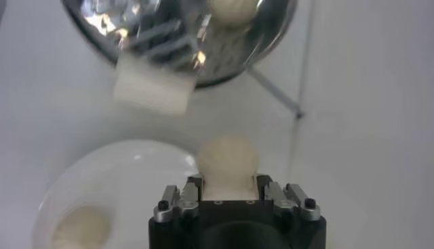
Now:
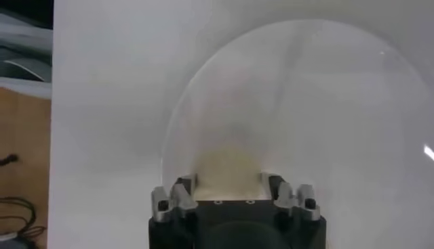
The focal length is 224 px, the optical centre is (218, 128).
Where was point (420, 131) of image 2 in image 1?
hidden
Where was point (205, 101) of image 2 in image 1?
[77, 179]
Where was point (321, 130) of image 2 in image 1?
[154, 201]
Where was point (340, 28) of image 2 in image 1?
[167, 145]
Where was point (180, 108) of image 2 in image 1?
[58, 184]
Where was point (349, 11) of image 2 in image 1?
[180, 132]
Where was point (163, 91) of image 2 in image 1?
[50, 169]
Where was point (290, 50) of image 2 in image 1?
[137, 153]
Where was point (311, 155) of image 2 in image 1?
[146, 216]
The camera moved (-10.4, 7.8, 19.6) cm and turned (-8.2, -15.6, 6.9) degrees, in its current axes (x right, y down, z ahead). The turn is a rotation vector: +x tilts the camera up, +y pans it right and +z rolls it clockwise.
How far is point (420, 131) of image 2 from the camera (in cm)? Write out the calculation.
In image 1: hidden, so can't triangulate
Estimated depth ~ 25.5 cm
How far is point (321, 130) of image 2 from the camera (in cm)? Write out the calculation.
In image 1: (154, 201)
Lens distortion: small
Without the rotation = (154, 201) rotated by (8.2, 15.6, -6.9) degrees = (224, 168)
Disparity in x = 224 - 321 = -97 px
Pixels from centre = 224 - 218 = 6 px
Depth = (focal length * move right - pixels from centre * move ahead) / disparity = (224 * (-10.4) - 6 * 19.6) / (-97) = (-2329.6 - 117.6) / (-97) = -2447.2 / (-97) = 25.2 cm
